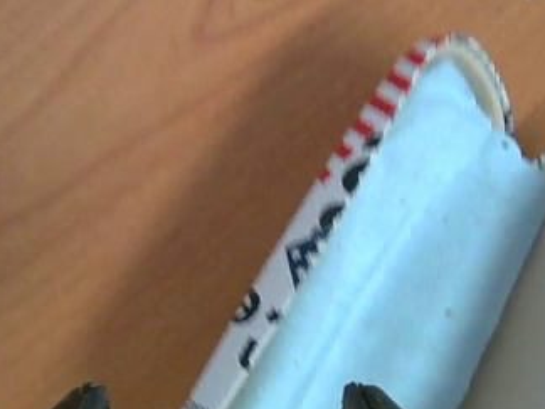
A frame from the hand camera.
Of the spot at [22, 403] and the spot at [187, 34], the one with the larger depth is the spot at [187, 34].
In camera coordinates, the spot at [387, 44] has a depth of 22.5 centimetres.
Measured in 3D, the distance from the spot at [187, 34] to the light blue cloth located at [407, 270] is 10.3 centimetres.
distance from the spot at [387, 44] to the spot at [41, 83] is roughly 11.6 centimetres
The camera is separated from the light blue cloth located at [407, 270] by 19.2 centimetres.
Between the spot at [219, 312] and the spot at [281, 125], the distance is 6.3 centimetres.
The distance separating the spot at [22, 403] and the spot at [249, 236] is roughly 8.2 centimetres.
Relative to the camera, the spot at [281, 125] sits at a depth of 21.4 centimetres.
